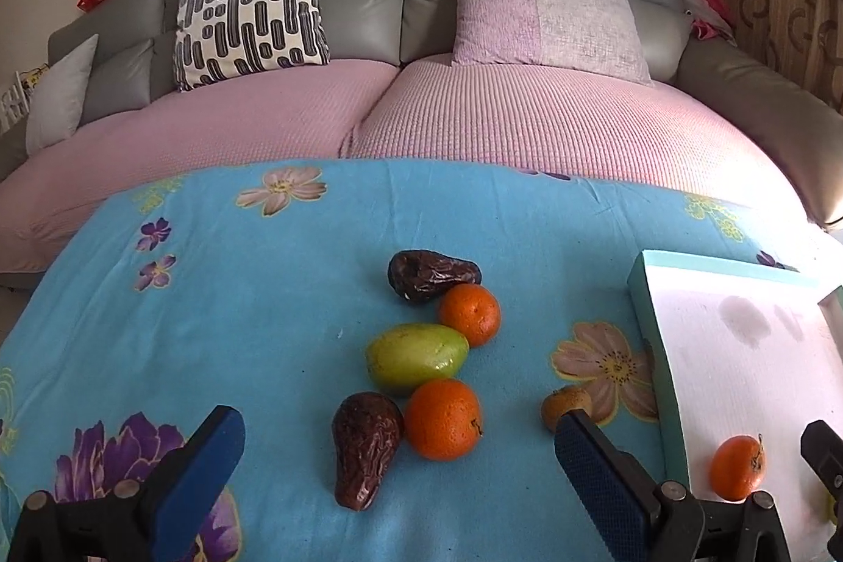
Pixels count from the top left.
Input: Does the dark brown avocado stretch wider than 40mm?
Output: No.
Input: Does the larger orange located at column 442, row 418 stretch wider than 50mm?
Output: No.
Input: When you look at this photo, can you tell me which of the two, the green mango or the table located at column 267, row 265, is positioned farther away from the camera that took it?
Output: The table.
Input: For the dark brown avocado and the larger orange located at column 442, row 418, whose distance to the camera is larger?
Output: The dark brown avocado.
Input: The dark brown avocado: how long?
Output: 59mm.
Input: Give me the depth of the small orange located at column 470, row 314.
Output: 203mm.
